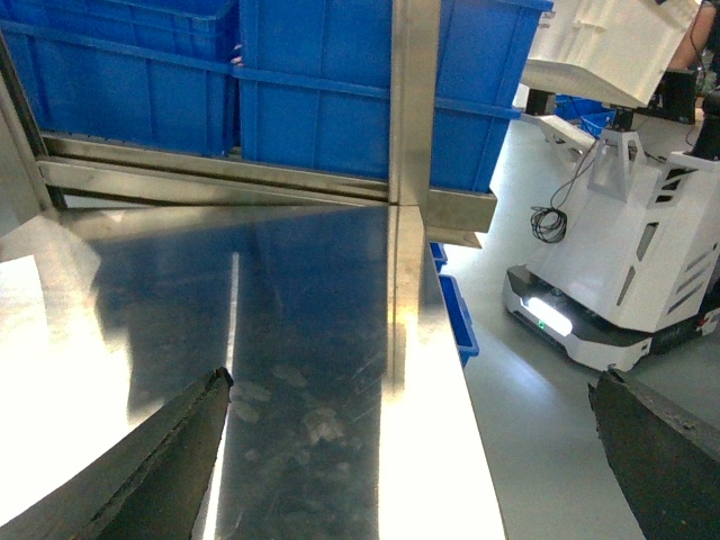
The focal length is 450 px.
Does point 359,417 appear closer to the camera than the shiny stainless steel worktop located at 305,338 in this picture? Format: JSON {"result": true}
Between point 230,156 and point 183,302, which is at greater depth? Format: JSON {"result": "point 230,156"}
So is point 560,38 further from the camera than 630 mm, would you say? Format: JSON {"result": true}
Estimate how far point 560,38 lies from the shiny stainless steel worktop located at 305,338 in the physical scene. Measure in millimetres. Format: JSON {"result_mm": 807}
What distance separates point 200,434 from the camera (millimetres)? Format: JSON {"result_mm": 89}
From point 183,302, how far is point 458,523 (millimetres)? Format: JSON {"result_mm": 360}
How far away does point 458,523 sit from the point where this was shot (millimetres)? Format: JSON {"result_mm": 282}
